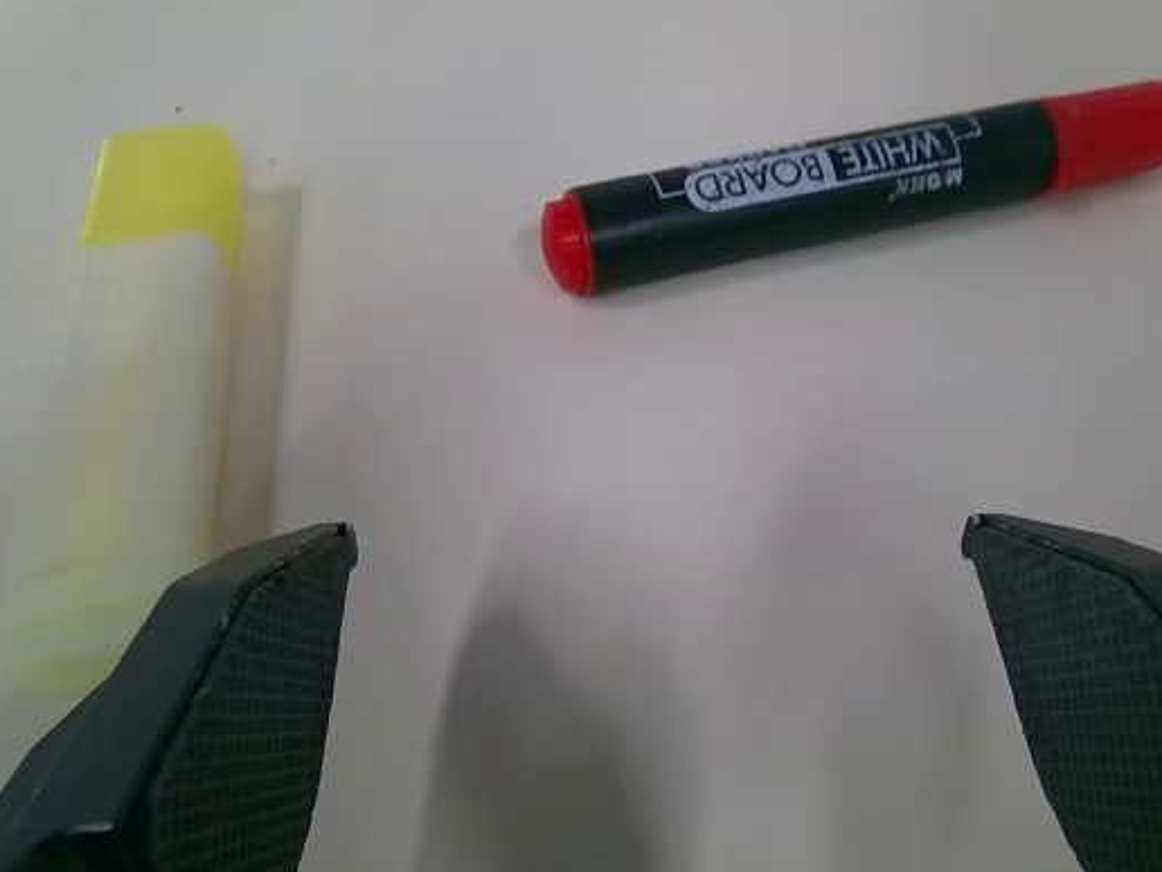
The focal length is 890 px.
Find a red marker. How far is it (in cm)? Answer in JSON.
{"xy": [663, 224], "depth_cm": 15.1}
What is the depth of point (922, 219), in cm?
16.6
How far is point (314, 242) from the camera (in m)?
0.17
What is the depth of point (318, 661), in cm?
8.7
